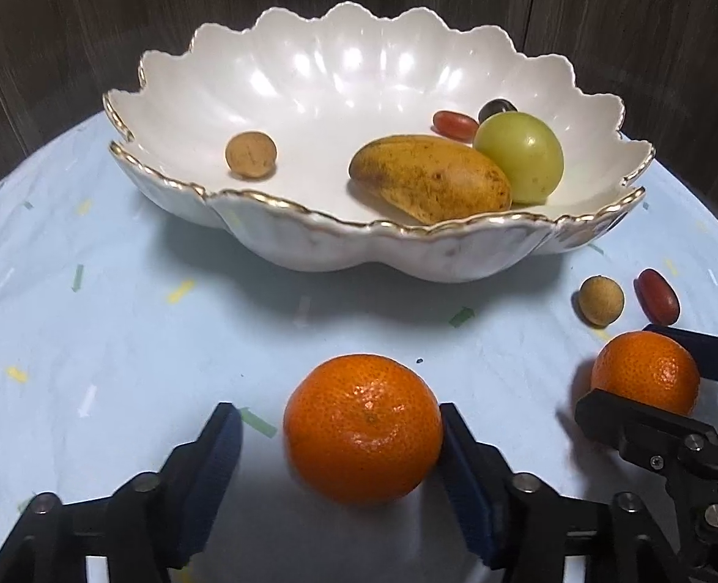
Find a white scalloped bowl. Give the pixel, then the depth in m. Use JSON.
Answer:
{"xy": [248, 194], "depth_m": 0.082}

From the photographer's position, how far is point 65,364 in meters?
0.121

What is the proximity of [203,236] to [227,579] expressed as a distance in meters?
0.147

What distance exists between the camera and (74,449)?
101mm

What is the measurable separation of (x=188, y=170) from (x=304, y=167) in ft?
0.209

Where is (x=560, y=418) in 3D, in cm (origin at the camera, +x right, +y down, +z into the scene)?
(7.8, 4.7, 12.3)

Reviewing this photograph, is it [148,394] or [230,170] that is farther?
[230,170]

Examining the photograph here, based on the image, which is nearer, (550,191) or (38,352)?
(38,352)

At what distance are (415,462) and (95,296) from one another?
15.4 cm

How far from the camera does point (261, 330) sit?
0.141 m

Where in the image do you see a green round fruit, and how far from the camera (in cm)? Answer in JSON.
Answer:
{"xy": [520, 158], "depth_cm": 15.6}

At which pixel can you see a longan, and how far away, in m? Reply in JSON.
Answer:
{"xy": [251, 155], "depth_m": 0.171}

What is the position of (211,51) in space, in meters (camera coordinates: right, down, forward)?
(-0.097, -0.168, 0.206)

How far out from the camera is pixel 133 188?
0.193 m

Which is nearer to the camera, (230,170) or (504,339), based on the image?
(504,339)

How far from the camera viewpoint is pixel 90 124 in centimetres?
25.6

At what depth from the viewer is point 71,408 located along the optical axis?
111 mm

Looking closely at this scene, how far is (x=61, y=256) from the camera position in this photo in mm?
157

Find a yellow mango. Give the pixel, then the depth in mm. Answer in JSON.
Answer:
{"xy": [429, 179], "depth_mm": 144}

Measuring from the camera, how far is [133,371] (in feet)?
0.407

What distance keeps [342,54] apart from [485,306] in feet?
0.758
